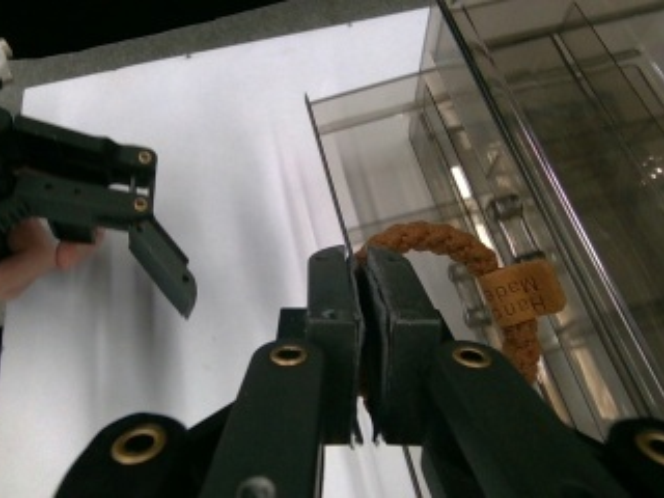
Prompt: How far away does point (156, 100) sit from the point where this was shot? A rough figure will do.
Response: 33 centimetres

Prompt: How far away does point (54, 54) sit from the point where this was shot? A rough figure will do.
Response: 114 centimetres

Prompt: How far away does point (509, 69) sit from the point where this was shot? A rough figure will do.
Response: 25 centimetres

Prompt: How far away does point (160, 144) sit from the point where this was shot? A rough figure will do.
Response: 31 centimetres

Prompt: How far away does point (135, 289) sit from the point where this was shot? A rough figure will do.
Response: 27 centimetres

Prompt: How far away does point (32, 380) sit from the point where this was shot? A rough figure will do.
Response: 25 centimetres

